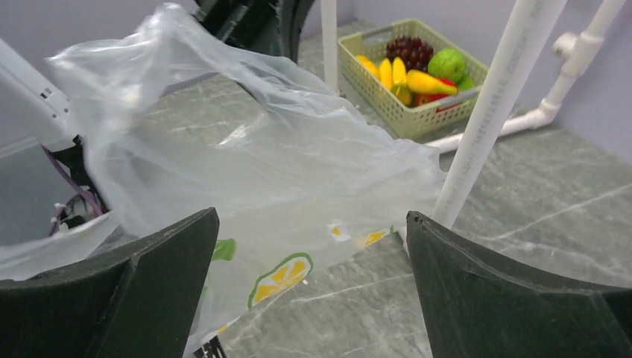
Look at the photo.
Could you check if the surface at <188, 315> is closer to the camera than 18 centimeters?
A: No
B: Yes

B

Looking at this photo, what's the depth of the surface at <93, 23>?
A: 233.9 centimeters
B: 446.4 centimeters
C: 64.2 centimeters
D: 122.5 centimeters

C

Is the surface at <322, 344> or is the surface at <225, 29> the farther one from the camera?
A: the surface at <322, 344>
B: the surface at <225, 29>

A

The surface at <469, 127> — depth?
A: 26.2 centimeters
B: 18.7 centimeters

A

